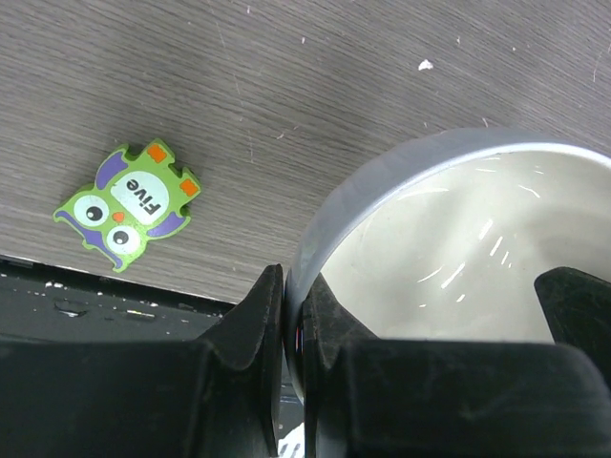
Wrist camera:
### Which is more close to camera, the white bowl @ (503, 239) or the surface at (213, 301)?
white bowl @ (503, 239)

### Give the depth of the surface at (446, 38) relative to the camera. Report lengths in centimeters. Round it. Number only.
26

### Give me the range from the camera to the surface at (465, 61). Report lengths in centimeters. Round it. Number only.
27

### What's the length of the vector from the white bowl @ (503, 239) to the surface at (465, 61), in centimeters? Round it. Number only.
16

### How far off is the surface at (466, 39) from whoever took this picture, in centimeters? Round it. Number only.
27

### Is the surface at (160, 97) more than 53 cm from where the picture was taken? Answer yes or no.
no

